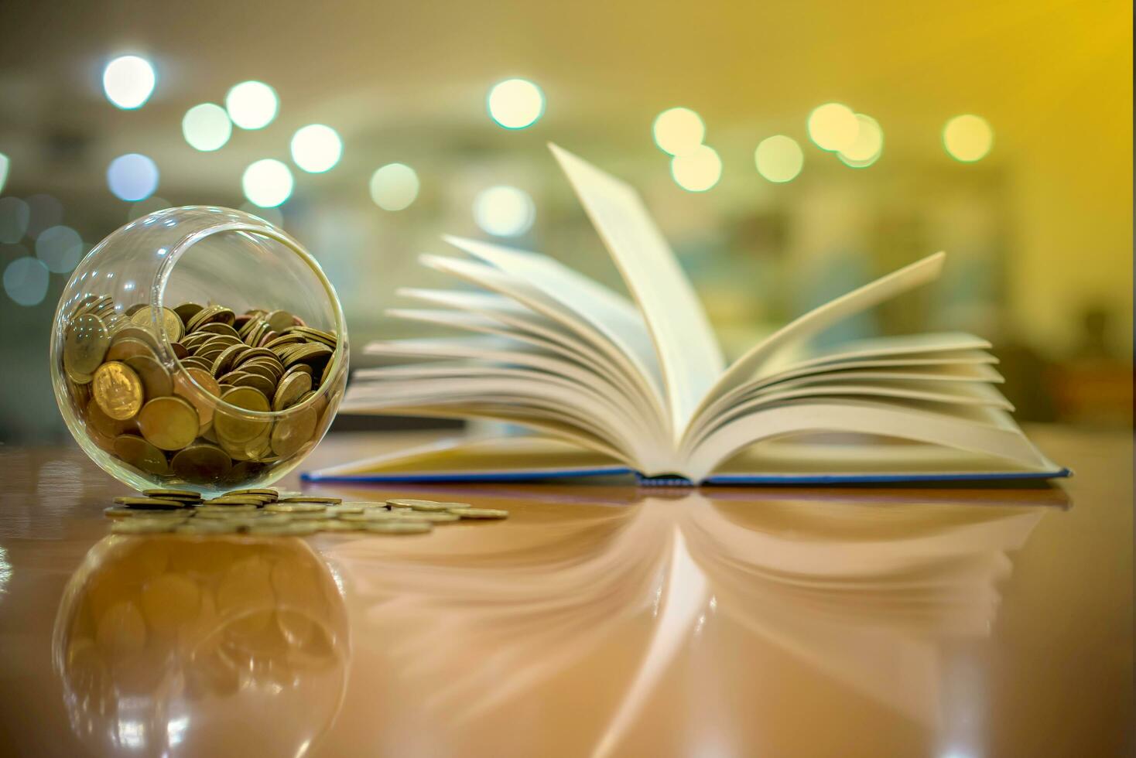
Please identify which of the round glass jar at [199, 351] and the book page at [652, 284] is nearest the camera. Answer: round glass jar
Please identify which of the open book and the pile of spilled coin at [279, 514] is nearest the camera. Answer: pile of spilled coin
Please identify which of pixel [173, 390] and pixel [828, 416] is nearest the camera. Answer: pixel [173, 390]
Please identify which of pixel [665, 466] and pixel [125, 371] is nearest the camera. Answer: pixel [125, 371]
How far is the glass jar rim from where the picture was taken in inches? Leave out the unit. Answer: 18.7
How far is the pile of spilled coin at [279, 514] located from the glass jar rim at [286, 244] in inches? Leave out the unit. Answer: 4.1
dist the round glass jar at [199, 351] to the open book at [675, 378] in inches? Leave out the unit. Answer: 7.7
